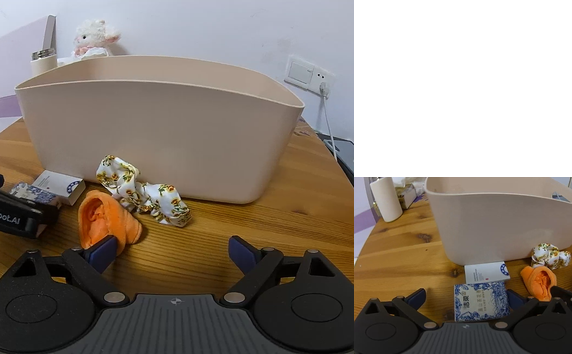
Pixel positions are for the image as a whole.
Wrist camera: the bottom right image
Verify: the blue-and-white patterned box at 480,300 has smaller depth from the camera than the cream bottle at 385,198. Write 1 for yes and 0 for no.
1

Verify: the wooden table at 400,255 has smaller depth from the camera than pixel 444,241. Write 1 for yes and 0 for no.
0

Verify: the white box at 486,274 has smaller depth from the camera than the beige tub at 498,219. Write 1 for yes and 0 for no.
0

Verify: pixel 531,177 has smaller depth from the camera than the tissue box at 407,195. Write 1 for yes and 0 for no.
1

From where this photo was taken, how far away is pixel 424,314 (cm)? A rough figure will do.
15 cm

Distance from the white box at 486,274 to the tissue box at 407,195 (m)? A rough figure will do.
0.35 m

